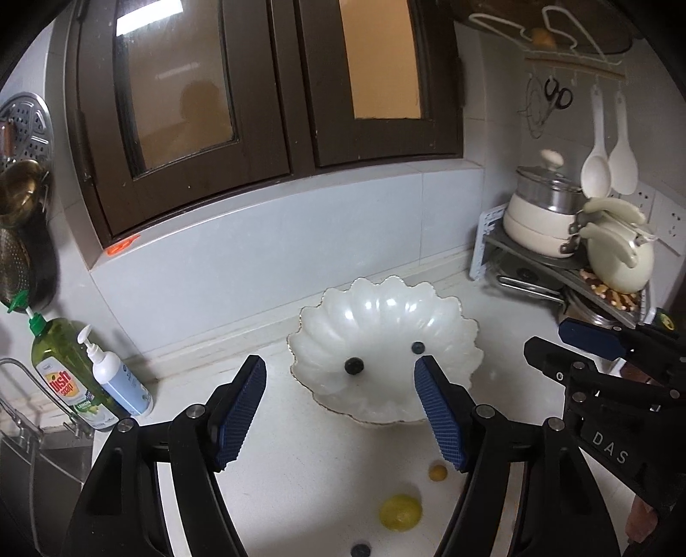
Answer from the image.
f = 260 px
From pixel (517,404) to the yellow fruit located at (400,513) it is 24.4 centimeters.
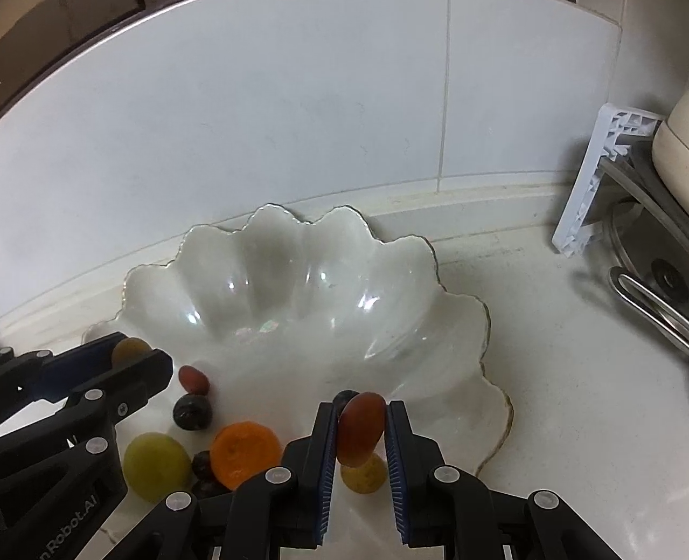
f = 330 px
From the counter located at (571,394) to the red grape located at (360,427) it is 19.6 centimeters.
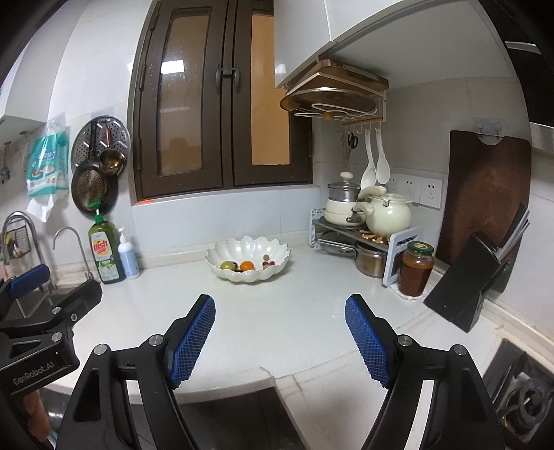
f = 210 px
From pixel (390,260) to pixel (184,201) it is 72.0 centimeters.
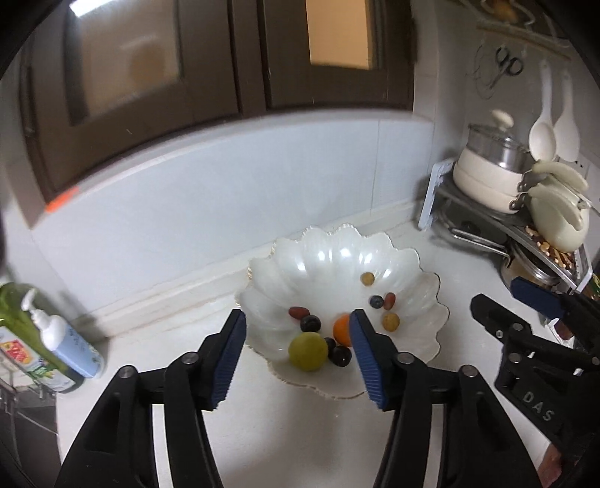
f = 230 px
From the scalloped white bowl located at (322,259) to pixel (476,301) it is 28.8 centimeters.
